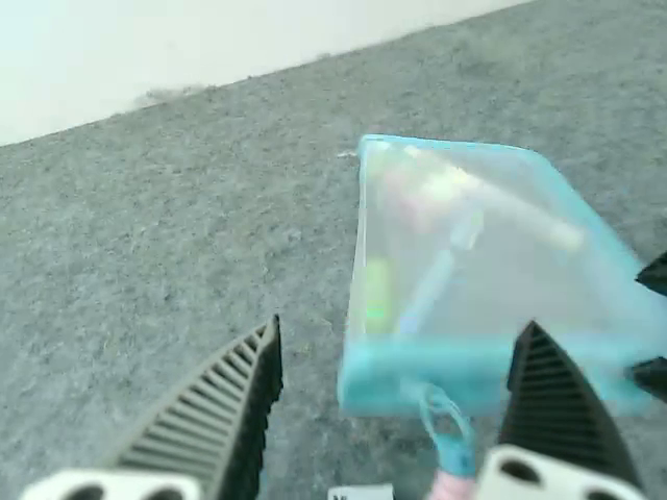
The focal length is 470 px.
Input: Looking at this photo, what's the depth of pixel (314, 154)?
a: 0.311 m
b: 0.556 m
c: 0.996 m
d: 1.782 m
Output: a
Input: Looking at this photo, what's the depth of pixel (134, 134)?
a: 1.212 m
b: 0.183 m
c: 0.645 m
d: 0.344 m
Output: d
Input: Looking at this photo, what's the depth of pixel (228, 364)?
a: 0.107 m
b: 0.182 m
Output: a
